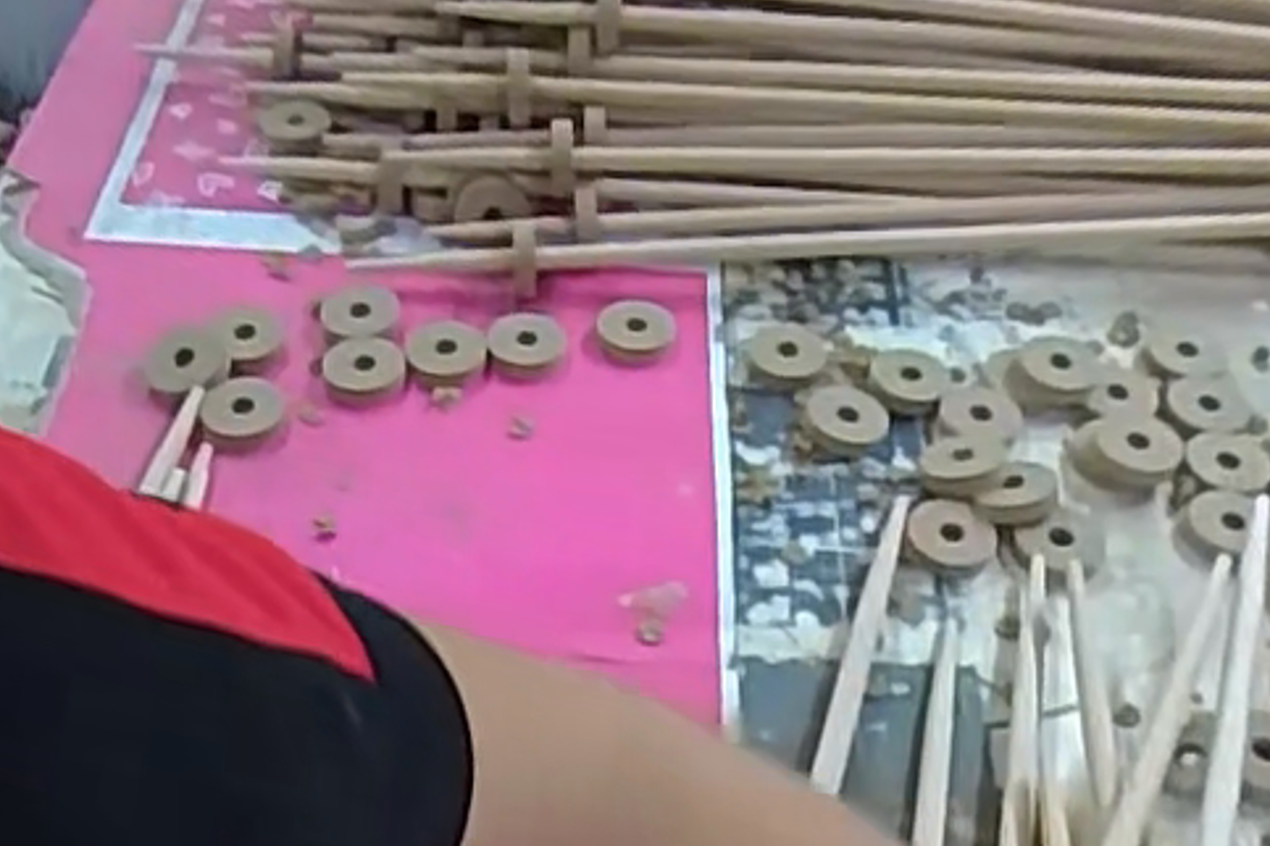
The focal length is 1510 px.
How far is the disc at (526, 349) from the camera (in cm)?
66.7
